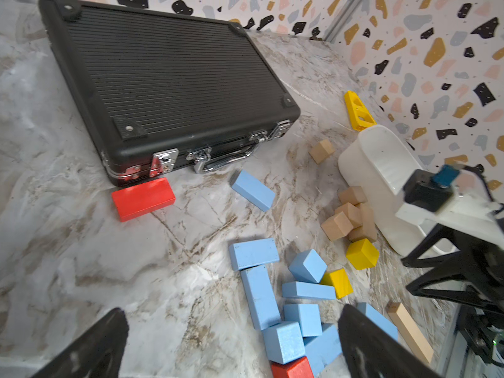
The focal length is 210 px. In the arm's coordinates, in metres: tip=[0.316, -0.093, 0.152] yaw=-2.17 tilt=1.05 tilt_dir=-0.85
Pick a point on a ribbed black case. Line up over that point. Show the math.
Ribbed black case: at (172, 80)
Where the gripper would land: (175, 323)
Offset right in the picture ~ -0.048 m
Offset up in the picture ~ 0.236 m
Picture right, in the arm's axes = (cos(yaw), sin(yaw)) = (cos(-2.17), sin(-2.17)) = (-0.564, -0.826)
Picture up, in the arm's axes = (-sin(yaw), cos(yaw)) = (0.826, -0.564)
Move = offset right * picture right + offset up * picture up = -0.048 * (-0.564, -0.826) + 0.236 * (0.826, -0.564) = (0.222, -0.093) m
Goal = tip + move = (0.316, -0.093) + (0.222, -0.093) = (0.538, -0.186) m
Distance to move = sqrt(0.222**2 + (-0.093)**2) = 0.241 m
Lined up to begin with (within 0.02 m)? 0.241 >= 0.02, so no
